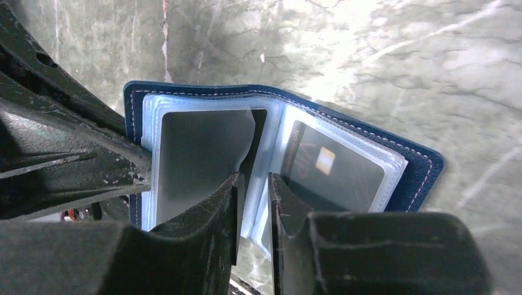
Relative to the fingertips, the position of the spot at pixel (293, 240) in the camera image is lower.
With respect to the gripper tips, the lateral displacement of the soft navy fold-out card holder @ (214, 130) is 0.8 inches left.
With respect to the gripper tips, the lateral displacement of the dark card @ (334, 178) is 1.6 inches right.
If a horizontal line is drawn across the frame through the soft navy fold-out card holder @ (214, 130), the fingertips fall below it.
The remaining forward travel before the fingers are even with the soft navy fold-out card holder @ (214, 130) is 0.4 inches.
